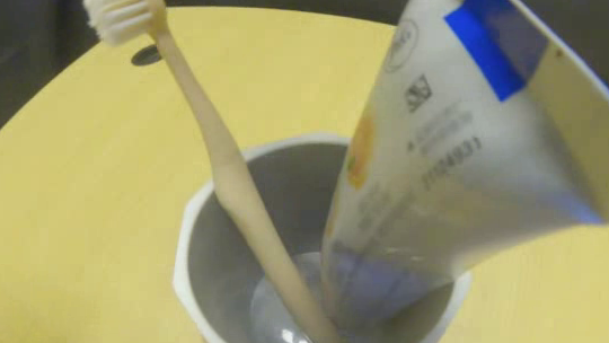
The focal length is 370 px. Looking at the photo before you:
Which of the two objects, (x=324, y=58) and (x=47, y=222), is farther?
(x=324, y=58)

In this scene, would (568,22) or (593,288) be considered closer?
(593,288)

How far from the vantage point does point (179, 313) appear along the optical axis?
0.176 meters

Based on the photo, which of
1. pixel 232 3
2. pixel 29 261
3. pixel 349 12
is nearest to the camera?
pixel 29 261

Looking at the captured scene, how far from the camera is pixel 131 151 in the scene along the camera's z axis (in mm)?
259

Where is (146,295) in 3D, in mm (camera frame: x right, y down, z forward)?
(-93, 77, 183)

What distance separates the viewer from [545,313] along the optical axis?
0.157 metres

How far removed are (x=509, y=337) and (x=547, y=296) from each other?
0.131ft

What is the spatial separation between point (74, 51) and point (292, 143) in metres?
0.769

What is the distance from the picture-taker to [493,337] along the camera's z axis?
153 millimetres

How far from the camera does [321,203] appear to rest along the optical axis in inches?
5.56

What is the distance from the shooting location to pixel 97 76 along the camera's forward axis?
34.7cm

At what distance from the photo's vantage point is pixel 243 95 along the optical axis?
29.2cm

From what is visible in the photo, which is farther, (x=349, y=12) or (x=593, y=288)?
(x=349, y=12)

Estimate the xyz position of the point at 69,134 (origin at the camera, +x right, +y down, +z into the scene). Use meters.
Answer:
(-0.217, -0.048, 0.284)

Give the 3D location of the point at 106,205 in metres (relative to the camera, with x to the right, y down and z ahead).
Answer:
(-0.139, 0.022, 0.226)

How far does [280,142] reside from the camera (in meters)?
0.116

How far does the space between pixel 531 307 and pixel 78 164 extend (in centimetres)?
34.2

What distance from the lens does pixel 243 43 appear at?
353 millimetres

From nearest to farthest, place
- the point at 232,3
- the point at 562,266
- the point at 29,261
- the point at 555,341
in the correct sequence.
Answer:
the point at 555,341, the point at 562,266, the point at 29,261, the point at 232,3

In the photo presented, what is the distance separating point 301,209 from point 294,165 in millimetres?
28

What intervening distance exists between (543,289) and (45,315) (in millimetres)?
312
